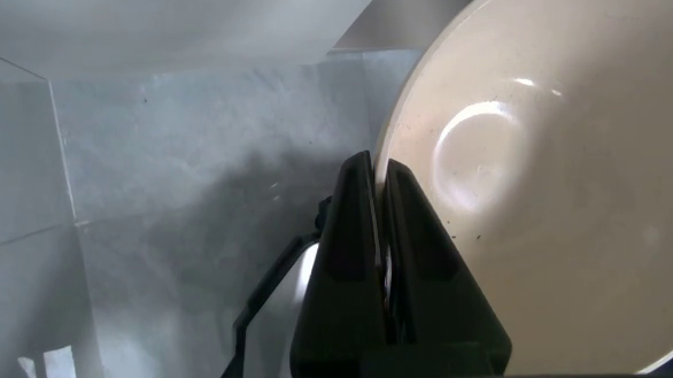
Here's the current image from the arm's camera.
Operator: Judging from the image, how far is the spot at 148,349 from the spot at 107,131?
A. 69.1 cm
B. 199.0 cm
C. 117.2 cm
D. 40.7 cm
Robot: D.
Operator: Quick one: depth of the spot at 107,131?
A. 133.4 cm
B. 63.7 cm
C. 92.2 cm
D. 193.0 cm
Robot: B.
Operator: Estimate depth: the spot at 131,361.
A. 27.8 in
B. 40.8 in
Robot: A.
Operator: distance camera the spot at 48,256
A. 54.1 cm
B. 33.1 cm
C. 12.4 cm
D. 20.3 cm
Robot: A.
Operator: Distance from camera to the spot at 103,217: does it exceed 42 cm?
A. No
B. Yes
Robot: B.
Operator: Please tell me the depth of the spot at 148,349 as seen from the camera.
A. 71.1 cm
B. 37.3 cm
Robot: A.
